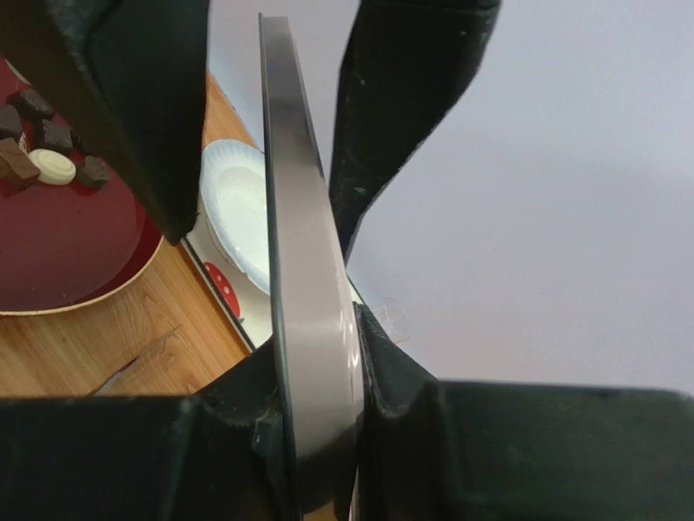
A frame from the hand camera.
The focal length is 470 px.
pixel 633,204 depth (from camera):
60 cm
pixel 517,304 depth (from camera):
68 cm
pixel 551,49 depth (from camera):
57 cm
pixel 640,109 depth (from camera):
57 cm
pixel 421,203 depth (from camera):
67 cm
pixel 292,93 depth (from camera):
13 cm
